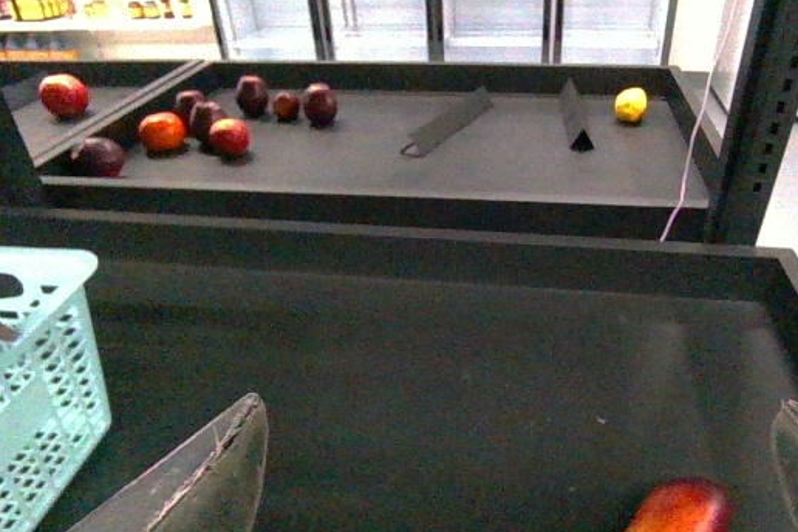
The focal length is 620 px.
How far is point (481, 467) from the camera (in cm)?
57.9
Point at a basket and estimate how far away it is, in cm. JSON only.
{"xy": [40, 395], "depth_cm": 50.9}
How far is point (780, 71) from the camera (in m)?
0.65
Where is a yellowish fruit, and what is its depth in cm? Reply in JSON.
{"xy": [631, 101], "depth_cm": 129.0}
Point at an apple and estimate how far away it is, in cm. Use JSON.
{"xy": [64, 96], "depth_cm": 139.1}
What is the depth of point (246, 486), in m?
0.09
